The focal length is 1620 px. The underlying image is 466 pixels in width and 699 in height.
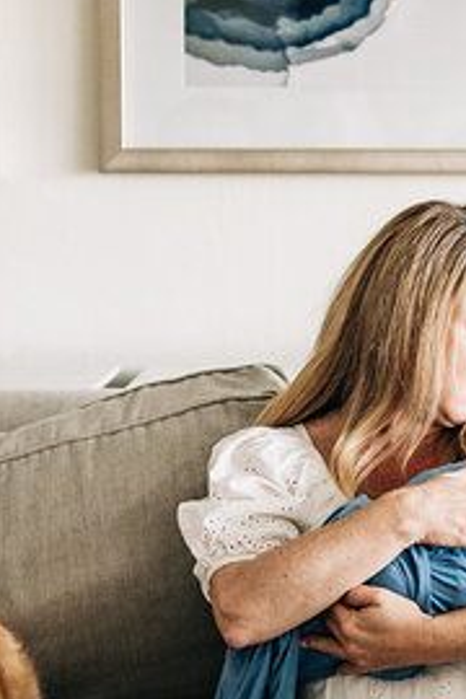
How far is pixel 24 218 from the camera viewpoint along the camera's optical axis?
277 cm

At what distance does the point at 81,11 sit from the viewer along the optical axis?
2.75 metres

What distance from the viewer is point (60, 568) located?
7.05ft

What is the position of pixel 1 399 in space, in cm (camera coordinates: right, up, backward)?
(-34, -7, -237)

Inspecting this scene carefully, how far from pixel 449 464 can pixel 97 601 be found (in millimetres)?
512

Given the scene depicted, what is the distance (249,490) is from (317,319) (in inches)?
33.8

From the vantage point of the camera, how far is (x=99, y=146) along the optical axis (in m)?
2.75

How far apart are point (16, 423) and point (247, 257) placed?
587 millimetres

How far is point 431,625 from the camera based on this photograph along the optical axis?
179 cm

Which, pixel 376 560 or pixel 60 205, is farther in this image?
pixel 60 205

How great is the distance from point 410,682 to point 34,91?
1.34 m

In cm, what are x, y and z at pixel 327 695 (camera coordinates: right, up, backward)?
(11, -41, -189)

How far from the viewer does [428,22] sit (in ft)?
8.83

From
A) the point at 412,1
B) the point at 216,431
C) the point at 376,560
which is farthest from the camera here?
the point at 412,1

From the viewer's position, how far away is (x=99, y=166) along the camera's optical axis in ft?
8.99

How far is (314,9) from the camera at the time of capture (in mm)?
2699

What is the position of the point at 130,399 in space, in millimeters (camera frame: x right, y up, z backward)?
(-141, -70, -2242)

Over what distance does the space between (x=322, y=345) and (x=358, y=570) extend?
361 mm

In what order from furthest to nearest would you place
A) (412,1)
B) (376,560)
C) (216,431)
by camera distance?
(412,1)
(216,431)
(376,560)

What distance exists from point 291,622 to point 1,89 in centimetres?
128

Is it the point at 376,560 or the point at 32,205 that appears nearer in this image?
the point at 376,560

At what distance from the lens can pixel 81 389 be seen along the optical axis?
7.91 ft
